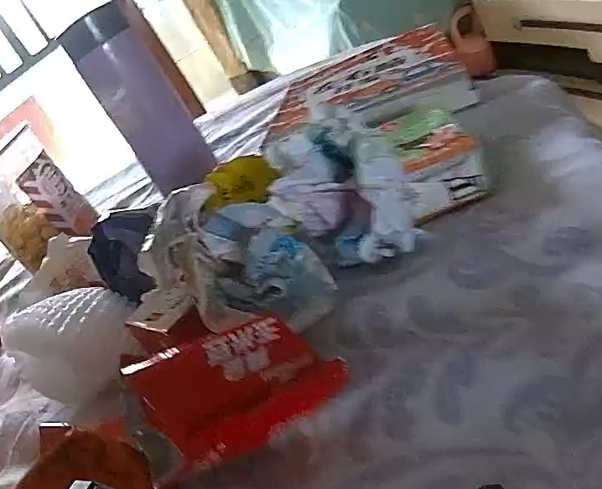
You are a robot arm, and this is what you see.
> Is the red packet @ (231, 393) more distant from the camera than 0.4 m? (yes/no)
No
